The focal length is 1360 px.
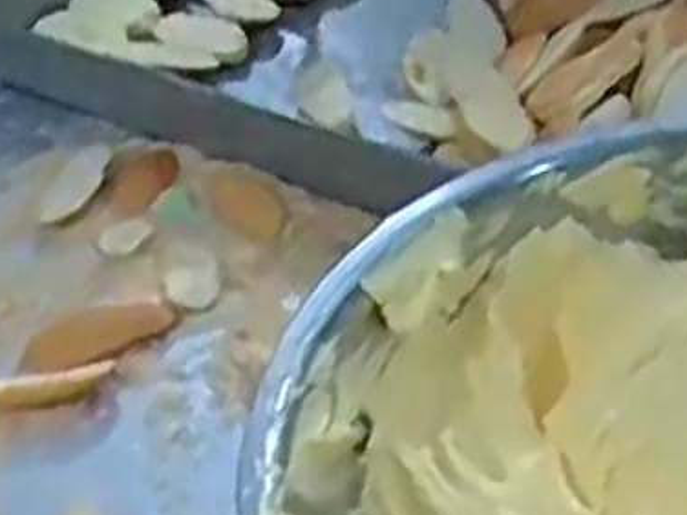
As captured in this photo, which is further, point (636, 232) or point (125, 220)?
point (125, 220)

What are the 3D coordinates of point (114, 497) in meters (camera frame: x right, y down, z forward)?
(-0.115, 0.121, 0.690)

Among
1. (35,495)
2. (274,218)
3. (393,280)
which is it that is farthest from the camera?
(274,218)

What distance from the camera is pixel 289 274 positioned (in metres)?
0.799

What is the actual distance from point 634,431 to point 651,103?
29.3 centimetres

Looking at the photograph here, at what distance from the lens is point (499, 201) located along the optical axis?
24.94 inches

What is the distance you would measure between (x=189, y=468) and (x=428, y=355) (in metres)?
0.149

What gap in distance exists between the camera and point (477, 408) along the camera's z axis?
0.626 metres

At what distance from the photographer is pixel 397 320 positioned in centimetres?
59.5

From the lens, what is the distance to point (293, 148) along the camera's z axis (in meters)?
0.865

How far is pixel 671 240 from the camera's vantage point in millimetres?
660

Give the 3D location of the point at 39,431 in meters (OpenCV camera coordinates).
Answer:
(-0.165, 0.095, 0.746)

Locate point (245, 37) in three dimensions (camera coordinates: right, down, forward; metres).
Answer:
(-0.074, -0.167, 1.025)

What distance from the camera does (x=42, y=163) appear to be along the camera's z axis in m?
0.906

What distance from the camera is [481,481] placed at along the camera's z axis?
2.019ft

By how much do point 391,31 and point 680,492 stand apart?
495mm

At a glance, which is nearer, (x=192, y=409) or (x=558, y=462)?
(x=558, y=462)

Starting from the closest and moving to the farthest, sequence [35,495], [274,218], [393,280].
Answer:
[393,280], [35,495], [274,218]

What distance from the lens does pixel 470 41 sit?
3.132 ft

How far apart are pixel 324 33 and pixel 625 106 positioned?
28.5 cm

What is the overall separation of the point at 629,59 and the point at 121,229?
1.096 ft

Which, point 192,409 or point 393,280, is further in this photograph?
point 192,409

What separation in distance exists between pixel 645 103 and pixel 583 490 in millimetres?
320
